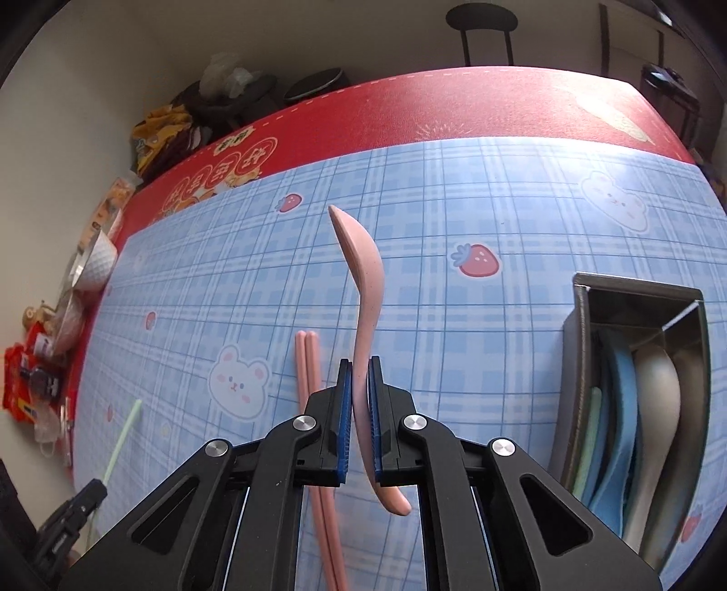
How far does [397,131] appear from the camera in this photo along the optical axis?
248 millimetres

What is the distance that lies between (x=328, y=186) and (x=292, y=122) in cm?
20.7

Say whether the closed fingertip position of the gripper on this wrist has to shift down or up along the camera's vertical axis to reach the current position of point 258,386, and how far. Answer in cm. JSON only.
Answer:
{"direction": "down", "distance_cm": 2.2}

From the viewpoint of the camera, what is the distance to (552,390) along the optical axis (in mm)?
116

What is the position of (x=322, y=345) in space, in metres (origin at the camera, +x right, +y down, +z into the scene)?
(-0.023, 0.028, 0.178)

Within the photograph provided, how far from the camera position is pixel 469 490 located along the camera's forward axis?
0.047 metres

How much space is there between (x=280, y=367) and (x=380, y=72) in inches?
44.75

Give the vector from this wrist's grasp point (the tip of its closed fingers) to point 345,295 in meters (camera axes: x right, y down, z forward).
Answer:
(-0.010, -0.041, 0.058)

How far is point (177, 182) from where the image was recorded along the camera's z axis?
1.484 ft

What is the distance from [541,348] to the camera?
0.419 ft

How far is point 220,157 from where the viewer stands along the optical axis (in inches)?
15.94

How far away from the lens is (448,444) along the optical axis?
6.2cm

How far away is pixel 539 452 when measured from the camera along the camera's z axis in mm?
106

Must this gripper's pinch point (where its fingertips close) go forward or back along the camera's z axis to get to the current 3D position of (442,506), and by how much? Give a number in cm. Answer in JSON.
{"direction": "back", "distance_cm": 8.6}

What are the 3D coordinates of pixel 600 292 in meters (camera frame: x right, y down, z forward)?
(0.111, -0.004, 0.093)

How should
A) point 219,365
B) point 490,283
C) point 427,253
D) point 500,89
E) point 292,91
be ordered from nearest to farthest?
point 490,283 → point 427,253 → point 219,365 → point 500,89 → point 292,91

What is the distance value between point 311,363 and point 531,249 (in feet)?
0.512

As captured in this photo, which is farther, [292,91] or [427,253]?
[292,91]

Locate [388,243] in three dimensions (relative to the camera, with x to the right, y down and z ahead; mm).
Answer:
(21, -41, 192)

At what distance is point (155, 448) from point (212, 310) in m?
0.159

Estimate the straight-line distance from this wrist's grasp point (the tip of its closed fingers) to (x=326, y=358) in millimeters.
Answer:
49

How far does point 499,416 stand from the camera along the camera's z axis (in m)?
0.123

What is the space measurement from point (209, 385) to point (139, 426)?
0.460ft

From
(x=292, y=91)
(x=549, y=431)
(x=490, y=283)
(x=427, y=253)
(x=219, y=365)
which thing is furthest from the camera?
(x=292, y=91)

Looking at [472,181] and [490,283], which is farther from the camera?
[472,181]

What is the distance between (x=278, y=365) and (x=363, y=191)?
0.505 ft
